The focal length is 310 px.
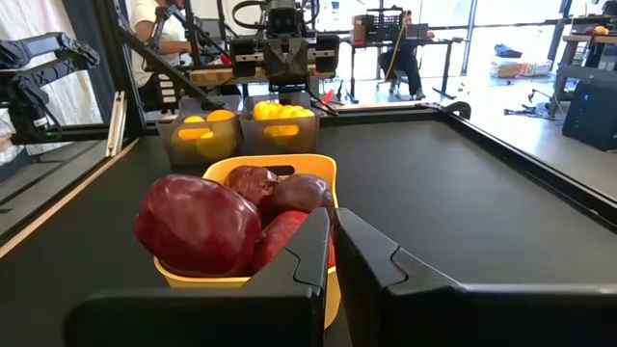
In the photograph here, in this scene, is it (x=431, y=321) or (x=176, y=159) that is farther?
(x=176, y=159)

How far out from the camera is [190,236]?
8.21 inches

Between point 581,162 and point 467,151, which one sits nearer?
point 467,151

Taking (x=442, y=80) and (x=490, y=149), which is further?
(x=442, y=80)

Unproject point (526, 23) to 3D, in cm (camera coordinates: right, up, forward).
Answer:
(265.6, 183.4, 374.6)

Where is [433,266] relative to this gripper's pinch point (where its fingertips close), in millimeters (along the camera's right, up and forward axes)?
(115, -74, 202)

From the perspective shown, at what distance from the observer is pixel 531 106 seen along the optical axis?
338.6cm

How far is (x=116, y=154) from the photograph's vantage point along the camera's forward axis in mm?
640

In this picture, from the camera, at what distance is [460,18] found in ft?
12.437

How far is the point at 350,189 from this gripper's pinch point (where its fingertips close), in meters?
0.353

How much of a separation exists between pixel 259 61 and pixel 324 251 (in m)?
0.521

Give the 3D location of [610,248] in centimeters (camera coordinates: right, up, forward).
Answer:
(31.9, -7.8, 32.6)

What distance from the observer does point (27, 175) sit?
2.430 meters

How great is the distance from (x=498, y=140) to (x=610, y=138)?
2.959 m

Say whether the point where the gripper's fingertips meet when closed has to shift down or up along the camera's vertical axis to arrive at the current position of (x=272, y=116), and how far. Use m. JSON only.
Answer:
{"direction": "up", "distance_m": 0.125}

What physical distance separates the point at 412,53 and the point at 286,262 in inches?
143.80

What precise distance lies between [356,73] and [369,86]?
221 mm

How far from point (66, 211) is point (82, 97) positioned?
3.141 meters

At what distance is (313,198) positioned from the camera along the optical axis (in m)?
0.290

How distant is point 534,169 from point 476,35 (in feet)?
13.872

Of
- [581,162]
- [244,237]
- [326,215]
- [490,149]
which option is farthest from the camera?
[581,162]

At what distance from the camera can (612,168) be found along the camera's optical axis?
2283 mm

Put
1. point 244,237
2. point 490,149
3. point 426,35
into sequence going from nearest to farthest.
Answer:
point 244,237
point 490,149
point 426,35

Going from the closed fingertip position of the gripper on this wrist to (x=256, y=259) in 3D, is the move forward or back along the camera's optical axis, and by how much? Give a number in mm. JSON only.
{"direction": "forward", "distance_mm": 123}

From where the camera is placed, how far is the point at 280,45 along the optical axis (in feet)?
1.640

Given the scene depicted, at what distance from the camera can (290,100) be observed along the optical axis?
60.8 centimetres

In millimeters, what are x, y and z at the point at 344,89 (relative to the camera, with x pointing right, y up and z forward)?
(439, 1026, 3744)
